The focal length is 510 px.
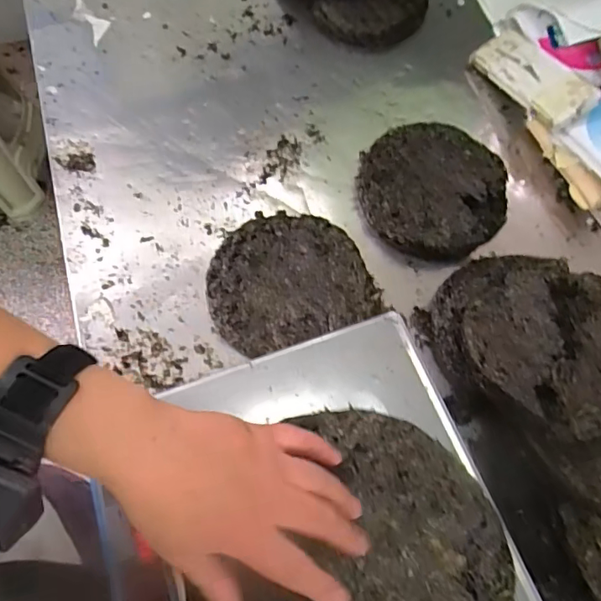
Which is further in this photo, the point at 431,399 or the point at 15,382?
the point at 431,399

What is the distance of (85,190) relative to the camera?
0.687 metres

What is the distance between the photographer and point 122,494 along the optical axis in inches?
10.88

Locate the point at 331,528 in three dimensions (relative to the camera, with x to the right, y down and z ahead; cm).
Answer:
(1.9, 13.5, 30.1)

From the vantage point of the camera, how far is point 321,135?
2.440 feet

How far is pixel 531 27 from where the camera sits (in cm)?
79.0

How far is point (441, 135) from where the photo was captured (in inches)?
27.92

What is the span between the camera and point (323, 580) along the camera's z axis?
293 millimetres

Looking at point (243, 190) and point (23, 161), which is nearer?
point (243, 190)

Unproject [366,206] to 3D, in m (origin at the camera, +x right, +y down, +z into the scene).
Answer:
(0.086, -0.123, 0.668)

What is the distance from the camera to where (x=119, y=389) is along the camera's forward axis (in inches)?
11.39

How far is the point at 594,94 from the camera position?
690mm

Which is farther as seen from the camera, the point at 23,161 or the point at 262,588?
the point at 23,161

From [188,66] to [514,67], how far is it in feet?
1.630

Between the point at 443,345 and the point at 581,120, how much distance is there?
14.70 inches

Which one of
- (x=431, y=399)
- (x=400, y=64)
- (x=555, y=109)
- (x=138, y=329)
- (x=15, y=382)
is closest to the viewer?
(x=15, y=382)

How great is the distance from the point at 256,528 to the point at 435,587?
129 millimetres

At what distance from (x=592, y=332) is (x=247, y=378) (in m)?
0.378

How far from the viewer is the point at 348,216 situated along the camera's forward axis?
0.701 metres

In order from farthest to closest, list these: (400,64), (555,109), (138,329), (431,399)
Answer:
(400,64), (555,109), (138,329), (431,399)

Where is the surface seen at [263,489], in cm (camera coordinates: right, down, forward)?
(-2.1, 10.8, 29.0)

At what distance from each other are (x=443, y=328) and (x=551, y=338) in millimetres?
118

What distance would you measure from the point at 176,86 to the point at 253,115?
0.488ft
